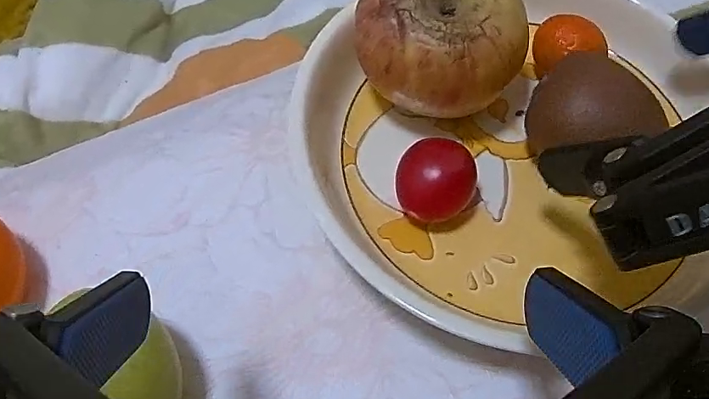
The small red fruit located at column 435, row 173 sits 23.3 centimetres from the camera.
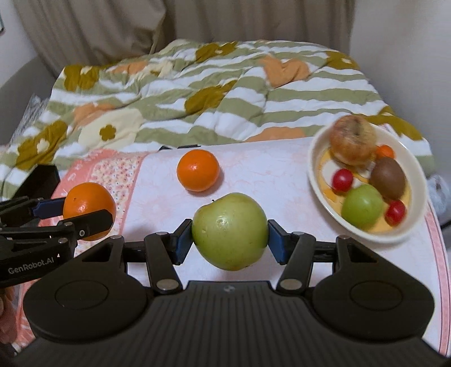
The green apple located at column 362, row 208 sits 19.8 centimetres from the camera.
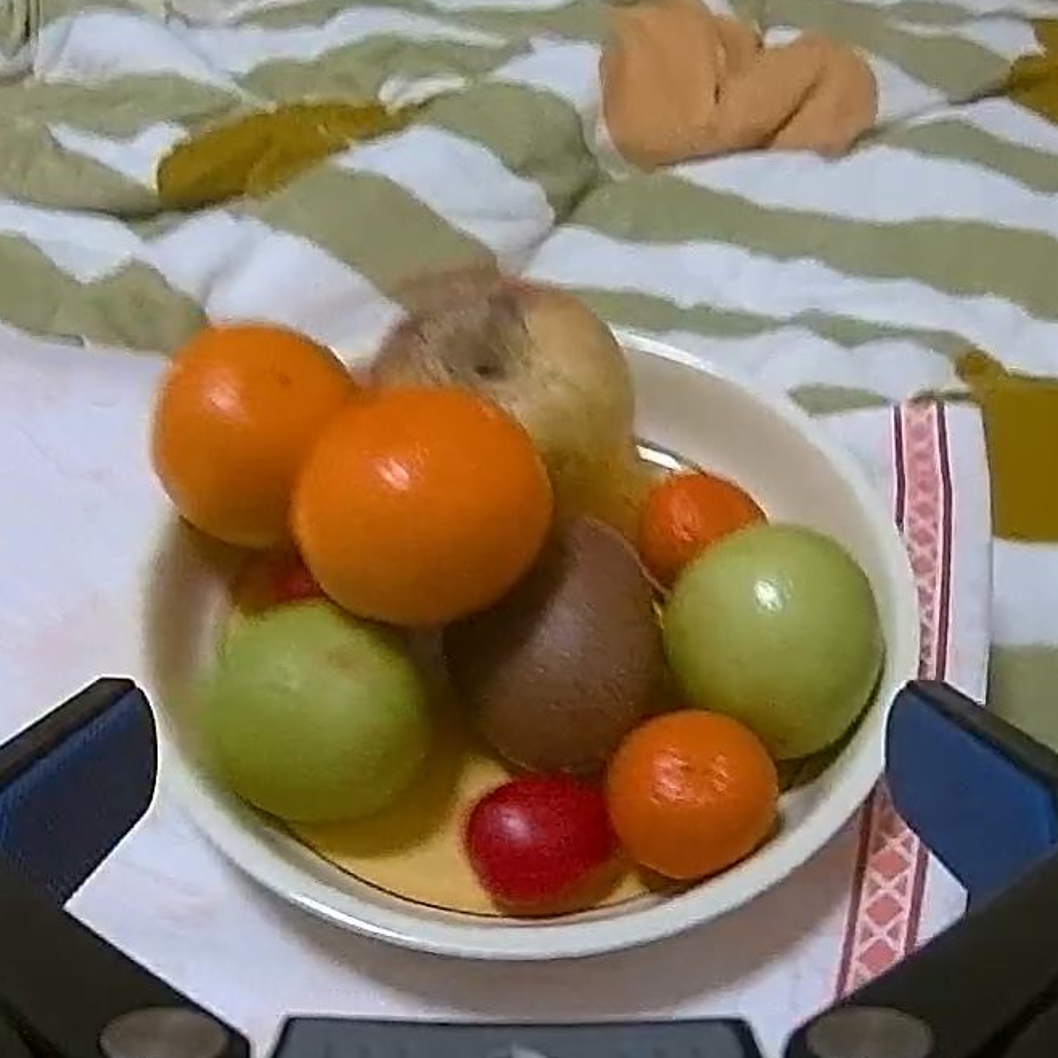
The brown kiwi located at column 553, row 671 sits 26.9 centimetres from the camera.
